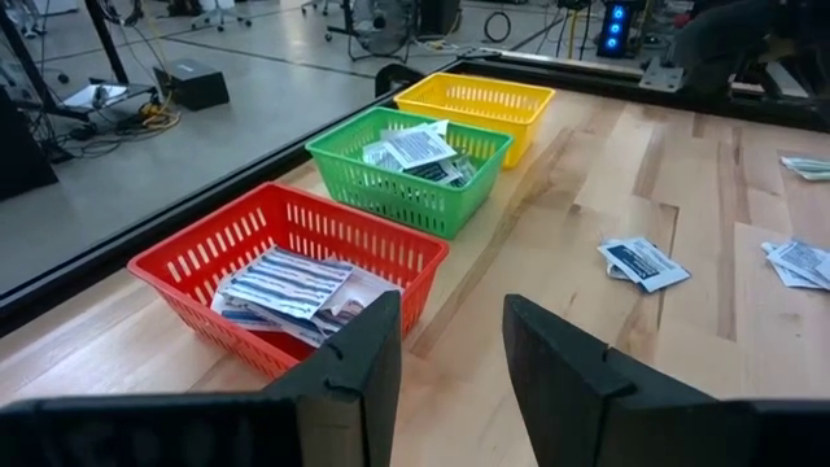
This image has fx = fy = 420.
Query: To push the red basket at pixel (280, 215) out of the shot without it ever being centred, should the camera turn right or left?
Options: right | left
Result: right
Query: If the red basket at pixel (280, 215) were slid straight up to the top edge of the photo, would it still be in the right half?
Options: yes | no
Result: no
